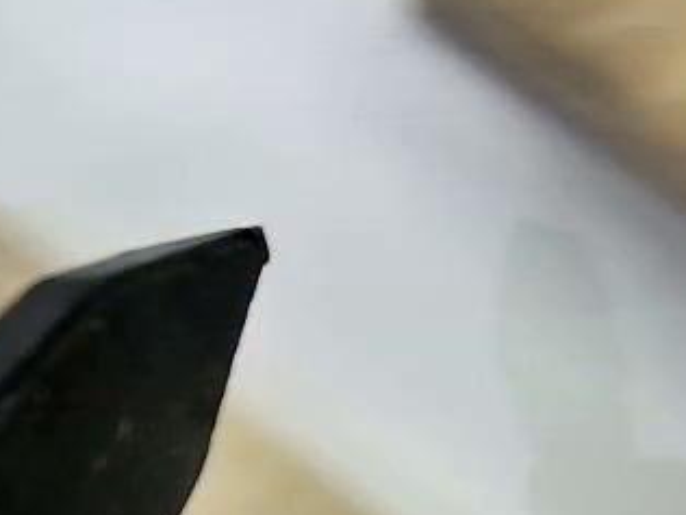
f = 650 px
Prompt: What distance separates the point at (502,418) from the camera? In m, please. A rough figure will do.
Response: ~0.14 m

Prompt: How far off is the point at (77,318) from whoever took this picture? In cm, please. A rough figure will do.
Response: ~7 cm

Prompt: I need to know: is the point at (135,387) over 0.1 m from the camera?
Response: no

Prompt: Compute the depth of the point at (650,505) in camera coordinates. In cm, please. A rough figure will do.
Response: ~12 cm

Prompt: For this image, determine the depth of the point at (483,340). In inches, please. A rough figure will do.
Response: ~6 in

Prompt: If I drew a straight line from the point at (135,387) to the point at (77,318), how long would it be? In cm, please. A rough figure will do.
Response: ~1 cm

